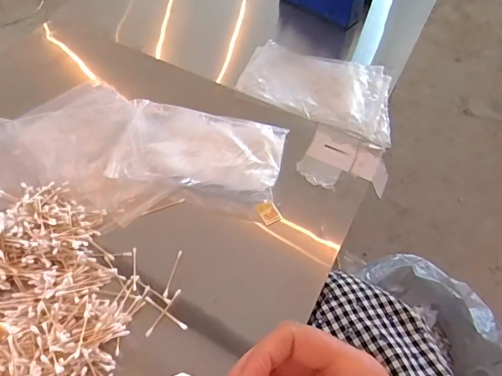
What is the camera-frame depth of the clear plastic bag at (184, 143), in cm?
69.1
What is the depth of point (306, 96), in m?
0.805
